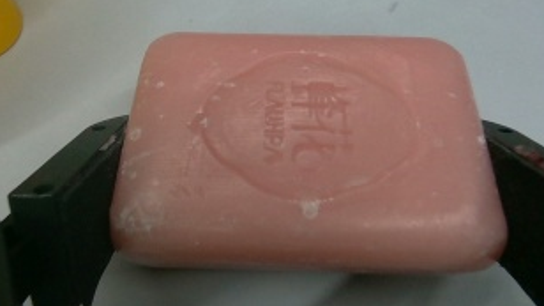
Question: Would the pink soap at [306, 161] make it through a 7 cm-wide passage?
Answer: yes

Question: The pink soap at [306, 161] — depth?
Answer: approx. 7 cm

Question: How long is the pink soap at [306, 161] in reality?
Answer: approx. 7 cm

